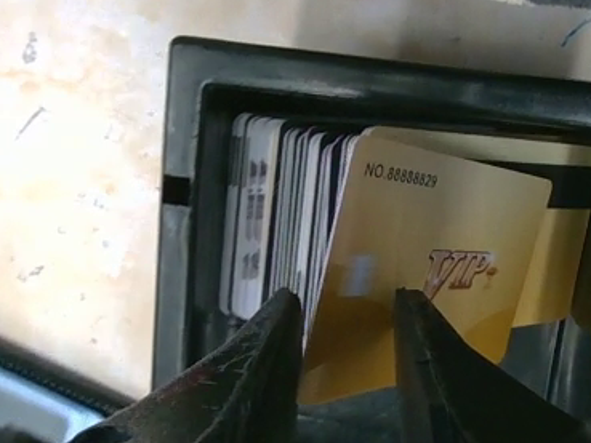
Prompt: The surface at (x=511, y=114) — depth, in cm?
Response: 14.4 centimetres

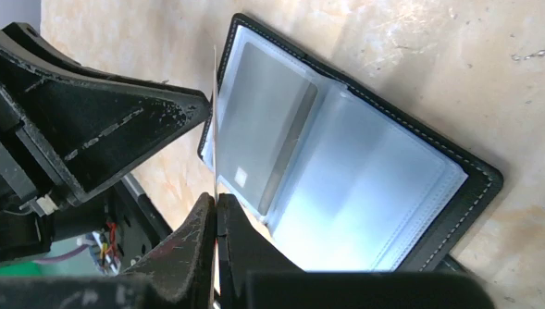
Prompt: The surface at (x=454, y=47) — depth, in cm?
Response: 15.8 centimetres

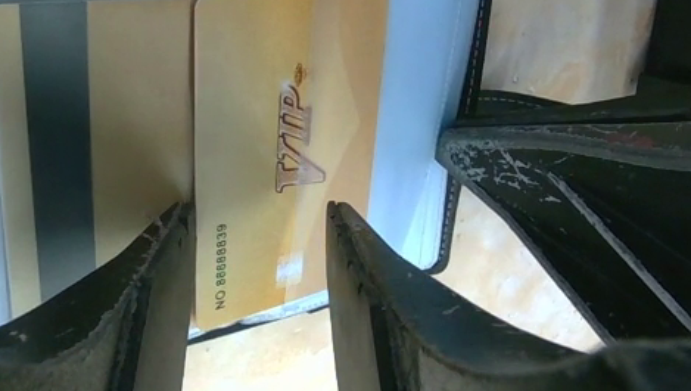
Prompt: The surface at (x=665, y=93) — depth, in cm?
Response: 16.2 centimetres

